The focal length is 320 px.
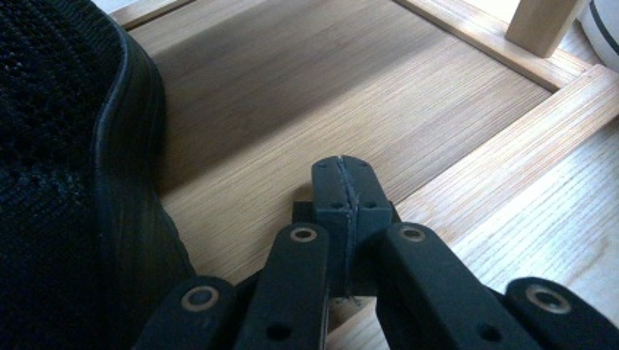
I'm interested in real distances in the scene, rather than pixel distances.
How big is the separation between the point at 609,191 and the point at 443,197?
0.194 feet

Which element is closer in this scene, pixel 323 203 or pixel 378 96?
pixel 323 203

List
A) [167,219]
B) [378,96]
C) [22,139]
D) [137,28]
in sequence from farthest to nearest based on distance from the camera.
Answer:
1. [137,28]
2. [378,96]
3. [167,219]
4. [22,139]

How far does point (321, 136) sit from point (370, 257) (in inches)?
2.64

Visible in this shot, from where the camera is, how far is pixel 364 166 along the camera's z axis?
0.308 feet

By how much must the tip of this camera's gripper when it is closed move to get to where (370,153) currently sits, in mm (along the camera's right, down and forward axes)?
(14, -16, 13)

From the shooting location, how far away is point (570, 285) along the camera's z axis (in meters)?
0.096

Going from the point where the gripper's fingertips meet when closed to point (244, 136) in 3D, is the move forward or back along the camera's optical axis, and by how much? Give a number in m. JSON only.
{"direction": "forward", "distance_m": 0.026}

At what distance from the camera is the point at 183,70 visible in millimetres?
169

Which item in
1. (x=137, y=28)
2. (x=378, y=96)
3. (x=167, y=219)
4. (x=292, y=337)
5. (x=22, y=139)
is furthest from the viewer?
(x=137, y=28)

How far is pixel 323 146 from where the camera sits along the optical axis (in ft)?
0.430

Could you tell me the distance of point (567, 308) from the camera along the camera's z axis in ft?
0.171

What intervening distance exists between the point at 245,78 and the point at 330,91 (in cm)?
4.5

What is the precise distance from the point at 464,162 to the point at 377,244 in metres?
0.056

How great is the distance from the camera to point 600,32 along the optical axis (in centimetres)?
14.0

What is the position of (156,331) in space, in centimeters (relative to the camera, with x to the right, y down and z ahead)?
(-2.4, 2.4, 4.9)

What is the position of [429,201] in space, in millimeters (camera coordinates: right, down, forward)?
(40, 9, 106)

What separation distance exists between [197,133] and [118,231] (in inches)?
2.87

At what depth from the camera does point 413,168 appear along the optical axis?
0.120m

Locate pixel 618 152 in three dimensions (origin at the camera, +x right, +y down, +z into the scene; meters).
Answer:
(0.114, -0.008, 0.116)

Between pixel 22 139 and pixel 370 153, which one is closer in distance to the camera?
pixel 22 139

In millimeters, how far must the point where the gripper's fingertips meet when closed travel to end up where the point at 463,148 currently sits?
53

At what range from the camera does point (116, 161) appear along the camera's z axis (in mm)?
96

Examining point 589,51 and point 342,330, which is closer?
point 342,330

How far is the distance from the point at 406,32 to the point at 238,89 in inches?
3.53

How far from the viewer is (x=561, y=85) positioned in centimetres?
12.6

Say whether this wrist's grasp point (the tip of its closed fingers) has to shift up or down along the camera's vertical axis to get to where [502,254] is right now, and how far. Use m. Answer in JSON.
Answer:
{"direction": "down", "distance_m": 0.019}
